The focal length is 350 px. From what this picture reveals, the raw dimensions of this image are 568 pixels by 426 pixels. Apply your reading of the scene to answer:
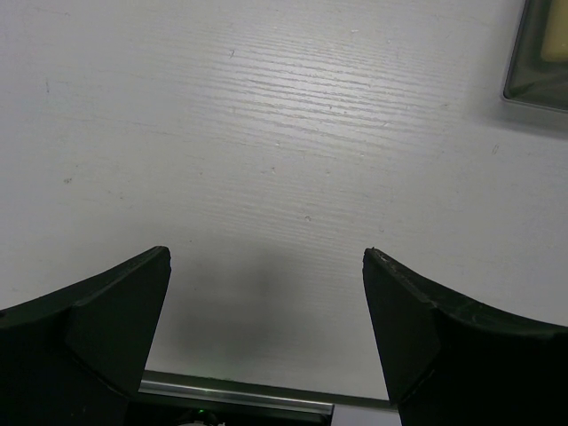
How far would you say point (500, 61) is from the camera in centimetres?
23.8

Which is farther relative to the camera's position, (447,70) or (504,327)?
(447,70)

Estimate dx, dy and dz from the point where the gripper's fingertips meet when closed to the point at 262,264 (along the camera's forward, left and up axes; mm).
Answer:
(105, 6, -19)

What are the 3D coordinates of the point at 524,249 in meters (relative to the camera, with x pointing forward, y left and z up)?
(0.257, -0.185, -0.025)

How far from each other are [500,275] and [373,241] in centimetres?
10.1

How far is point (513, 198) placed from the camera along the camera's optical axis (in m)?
0.25

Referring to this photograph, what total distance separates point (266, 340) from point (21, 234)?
0.19 metres

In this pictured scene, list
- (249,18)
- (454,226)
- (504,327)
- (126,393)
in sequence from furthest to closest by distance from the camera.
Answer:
(454,226) > (249,18) > (126,393) > (504,327)

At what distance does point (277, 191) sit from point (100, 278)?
6.16 inches

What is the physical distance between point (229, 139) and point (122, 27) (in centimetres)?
10.1

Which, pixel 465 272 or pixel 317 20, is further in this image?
pixel 465 272

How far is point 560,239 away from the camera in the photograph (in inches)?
10.09

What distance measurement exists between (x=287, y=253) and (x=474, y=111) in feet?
0.54

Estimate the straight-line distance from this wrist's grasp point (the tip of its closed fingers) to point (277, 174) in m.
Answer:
0.11

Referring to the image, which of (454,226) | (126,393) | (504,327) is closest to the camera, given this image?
(504,327)

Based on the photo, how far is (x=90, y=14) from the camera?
0.23 metres

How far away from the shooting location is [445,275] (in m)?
0.26

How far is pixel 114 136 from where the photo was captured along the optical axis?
23.9cm

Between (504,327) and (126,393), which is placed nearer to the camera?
(504,327)

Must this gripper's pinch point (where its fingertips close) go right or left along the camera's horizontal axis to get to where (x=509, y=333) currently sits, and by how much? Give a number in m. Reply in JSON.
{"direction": "right", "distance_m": 0.044}

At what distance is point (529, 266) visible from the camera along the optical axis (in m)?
0.26

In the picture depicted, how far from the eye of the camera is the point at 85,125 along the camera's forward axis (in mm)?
238

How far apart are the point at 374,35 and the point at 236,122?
0.11m

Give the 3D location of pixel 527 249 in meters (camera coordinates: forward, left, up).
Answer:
(0.257, -0.187, -0.025)

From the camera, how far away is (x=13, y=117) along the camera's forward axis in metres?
0.24

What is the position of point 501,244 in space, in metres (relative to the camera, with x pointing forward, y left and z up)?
(0.256, -0.166, -0.021)

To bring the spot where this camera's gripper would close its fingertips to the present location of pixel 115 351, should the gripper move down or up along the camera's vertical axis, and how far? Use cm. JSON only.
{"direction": "down", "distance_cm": 2.3}
